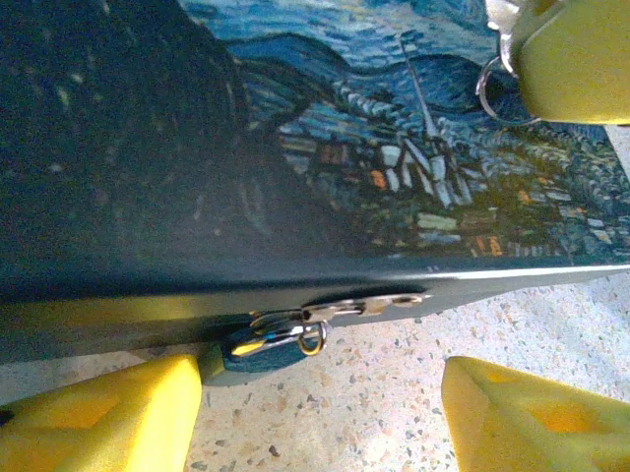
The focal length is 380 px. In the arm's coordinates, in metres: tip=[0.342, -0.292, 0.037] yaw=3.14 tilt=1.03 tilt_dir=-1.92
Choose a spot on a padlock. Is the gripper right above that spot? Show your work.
Padlock: at (261, 345)
Where the gripper would land: (279, 384)
Offset right in the picture ~ -0.021 m
Offset up in the picture ~ 0.003 m
Picture right, in the arm's axes = (cos(yaw), sin(yaw)) = (cos(3.14), sin(3.14)) = (-1.000, 0.002)
Picture up, in the arm's axes = (-sin(yaw), cos(yaw)) = (-0.002, -1.000)
Move = offset right * picture right + offset up * picture up = -0.021 * (-1.000, 0.002) + 0.003 * (-0.002, -1.000) = (0.021, -0.003) m
New position = tip + move = (0.342, -0.292) + (0.021, -0.003) = (0.363, -0.295) m
Length of the move = sqrt(0.021**2 + (-0.003)**2) = 0.021 m
Lined up (within 0.02 m)? 0.021 >= 0.02, so no
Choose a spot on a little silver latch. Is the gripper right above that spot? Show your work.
Little silver latch: at (370, 304)
Where the gripper would land: (279, 384)
Offset right in the picture ~ -0.014 m, after correcting for the viewing angle (in raw pixels, the point is right of the landing spot)
Offset up in the picture ~ 0.006 m
Picture right, in the arm's axes = (cos(yaw), sin(yaw)) = (cos(3.14), sin(3.14)) = (-1.000, 0.002)
Picture up, in the arm's axes = (-sin(yaw), cos(yaw)) = (-0.002, -1.000)
Move = offset right * picture right + offset up * picture up = -0.014 * (-1.000, 0.002) + 0.006 * (-0.002, -1.000) = (0.014, -0.006) m
New position = tip + move = (0.342, -0.292) + (0.014, -0.006) = (0.356, -0.298) m
Length of the move = sqrt(0.014**2 + (-0.006)**2) = 0.015 m
Lined up (within 0.02 m)? 0.015 < 0.02, so yes
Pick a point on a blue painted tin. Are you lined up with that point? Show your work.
Blue painted tin: at (295, 147)
Where the gripper would land: (279, 384)
Offset right in the picture ~ -0.032 m, after correcting for the viewing angle (in raw pixels, the point is right of the landing spot)
Offset up in the picture ~ 0.021 m
Picture right, in the arm's axes = (cos(yaw), sin(yaw)) = (cos(3.14), sin(3.14)) = (-1.000, 0.002)
Picture up, in the arm's axes = (-sin(yaw), cos(yaw)) = (-0.002, -1.000)
Move = offset right * picture right + offset up * picture up = -0.032 * (-1.000, 0.002) + 0.021 * (-0.002, -1.000) = (0.032, -0.021) m
New position = tip + move = (0.342, -0.292) + (0.032, -0.021) = (0.374, -0.313) m
Length of the move = sqrt(0.032**2 + (-0.021)**2) = 0.038 m
Lined up (within 0.02 m)? 0.038 >= 0.02, so no
